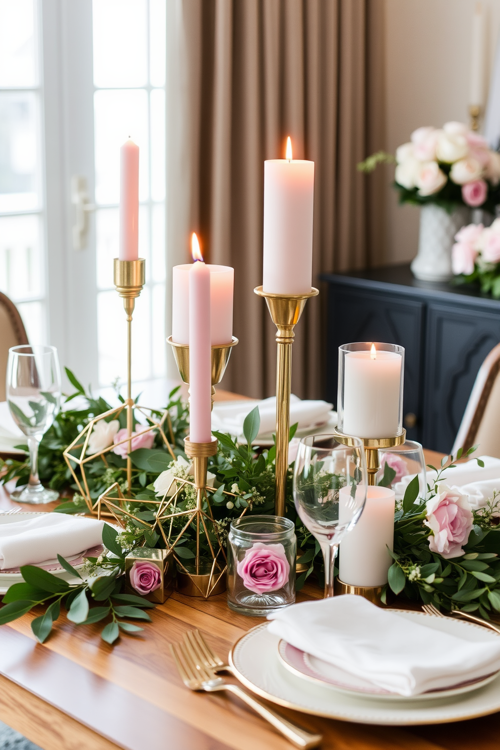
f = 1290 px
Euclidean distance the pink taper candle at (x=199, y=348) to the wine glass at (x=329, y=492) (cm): 20
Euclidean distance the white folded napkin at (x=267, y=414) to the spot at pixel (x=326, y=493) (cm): 62
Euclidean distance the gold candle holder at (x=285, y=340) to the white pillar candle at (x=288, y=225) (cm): 13
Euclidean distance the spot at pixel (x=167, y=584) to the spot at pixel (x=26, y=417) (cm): 41
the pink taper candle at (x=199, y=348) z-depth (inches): 53
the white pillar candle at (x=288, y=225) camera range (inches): 54
